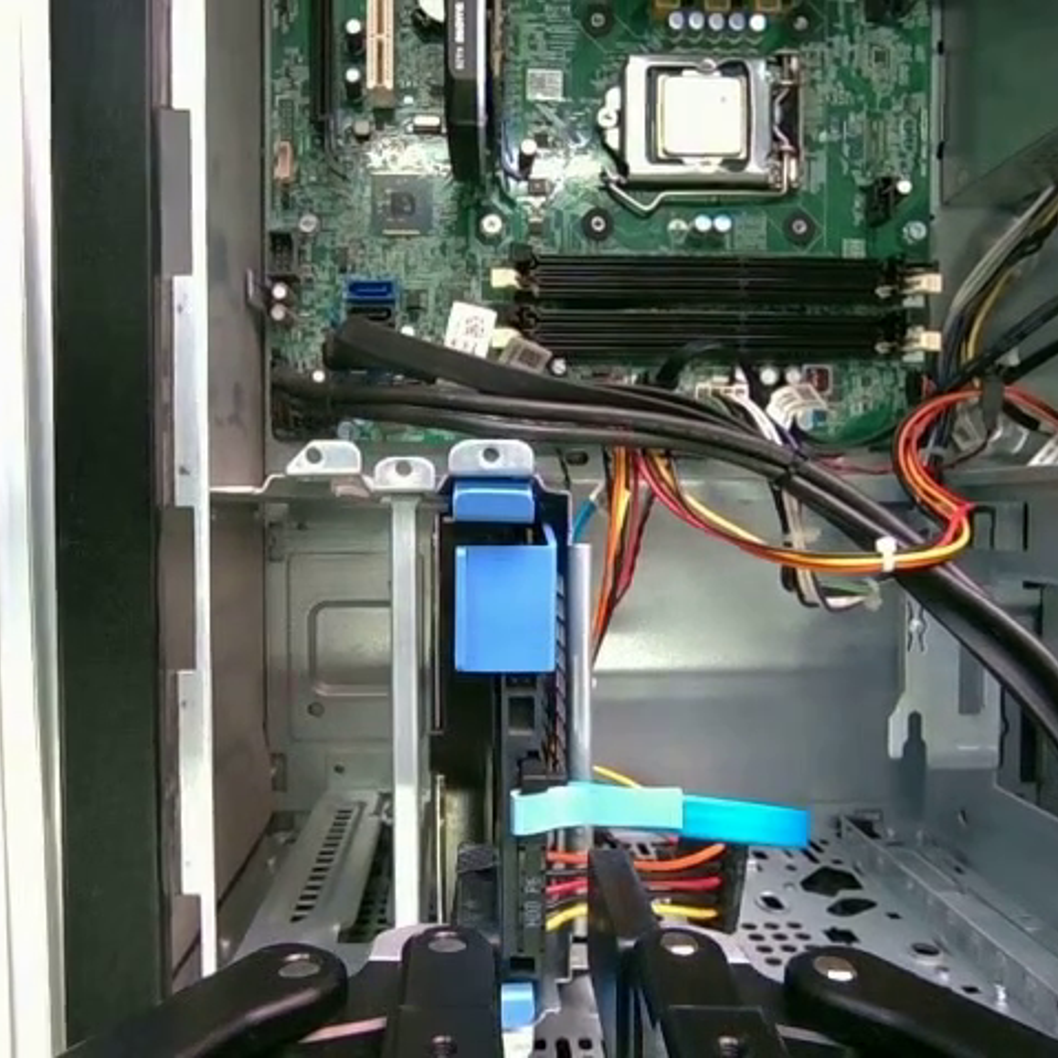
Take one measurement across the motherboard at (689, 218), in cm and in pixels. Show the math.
Actual span ≈ 24.6 cm
Edge pixels: (266, 218), (928, 218)
Span in the image = 928 - 266 = 662 px
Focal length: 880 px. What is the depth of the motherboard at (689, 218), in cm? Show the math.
Distance from the camera = focal length * actual span / span in the image = 880 * 24.6 / 662 = 32.7 cm
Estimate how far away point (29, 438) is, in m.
0.333
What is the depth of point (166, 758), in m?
0.166
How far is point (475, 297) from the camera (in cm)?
31.9
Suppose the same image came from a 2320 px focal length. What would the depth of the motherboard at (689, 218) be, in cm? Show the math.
Distance from the camera = focal length * actual span / span in the image = 2320 * 24.6 / 662 = 86.2 cm
